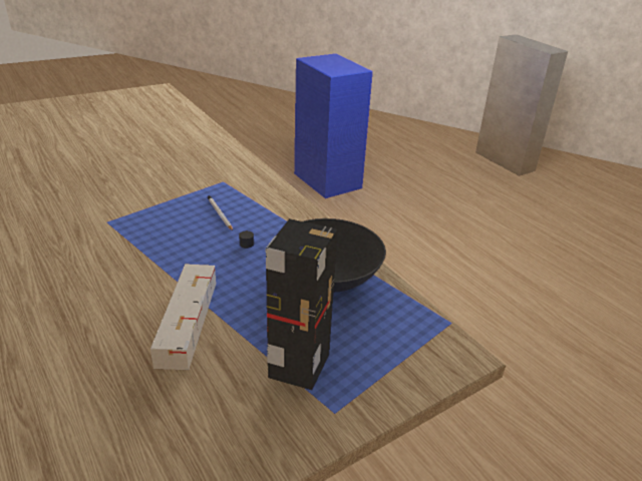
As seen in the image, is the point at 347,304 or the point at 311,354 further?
the point at 347,304

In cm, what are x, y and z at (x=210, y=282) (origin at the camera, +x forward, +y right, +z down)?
(90.0, -17.1, 6.5)

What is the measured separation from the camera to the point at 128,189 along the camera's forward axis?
47.23 inches

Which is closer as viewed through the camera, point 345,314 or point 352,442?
point 352,442

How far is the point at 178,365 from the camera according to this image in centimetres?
78.5

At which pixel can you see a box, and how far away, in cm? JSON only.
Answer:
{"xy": [184, 319], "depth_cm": 81.9}

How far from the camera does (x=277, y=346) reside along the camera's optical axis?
742 millimetres

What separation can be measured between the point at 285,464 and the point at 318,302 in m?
0.193

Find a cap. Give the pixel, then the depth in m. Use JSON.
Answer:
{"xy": [246, 239], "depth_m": 1.027}

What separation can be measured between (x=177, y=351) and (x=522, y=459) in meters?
1.370

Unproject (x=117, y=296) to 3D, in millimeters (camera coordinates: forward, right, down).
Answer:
(917, -317, 87)

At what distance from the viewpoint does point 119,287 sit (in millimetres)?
936

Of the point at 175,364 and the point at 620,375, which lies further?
the point at 620,375

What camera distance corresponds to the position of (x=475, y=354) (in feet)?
2.729

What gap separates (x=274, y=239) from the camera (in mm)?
676

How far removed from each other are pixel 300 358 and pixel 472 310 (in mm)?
1721

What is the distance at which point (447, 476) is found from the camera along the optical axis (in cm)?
167.9

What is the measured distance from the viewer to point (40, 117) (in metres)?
1.487

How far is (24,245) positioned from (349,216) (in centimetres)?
199.9
